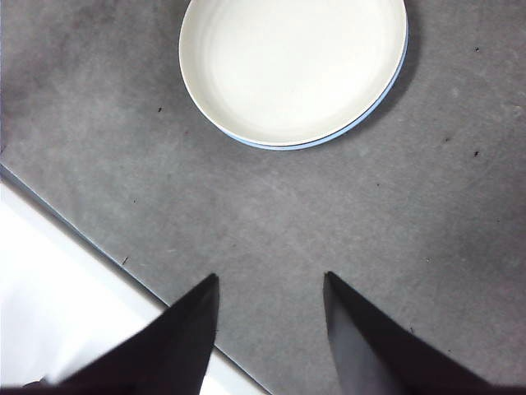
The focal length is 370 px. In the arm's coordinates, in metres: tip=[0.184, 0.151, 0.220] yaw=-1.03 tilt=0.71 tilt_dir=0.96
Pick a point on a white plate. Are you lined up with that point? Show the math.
White plate: at (282, 73)
Where the gripper would land, going straight down: (345, 293)
Error right in the image ≈ -0.049 m
Error up in the image ≈ 0.201 m
Image right, in the arm's axes = (cos(yaw), sin(yaw)) = (cos(-1.03), sin(-1.03)) = (0.515, -0.857)
Image up, in the arm's axes = (-sin(yaw), cos(yaw)) = (0.857, 0.515)
Move = error right × image right + error up × image up = -0.049 × (0.515, -0.857) + 0.201 × (0.857, 0.515) = (0.147, 0.146) m
New position = tip + move = (0.184, 0.151) + (0.147, 0.146) = (0.331, 0.297) m
Distance to move = √(0.147² + 0.146²) = 0.207 m
Lined up (within 0.02 m)? 0.207 ≥ 0.02, so no
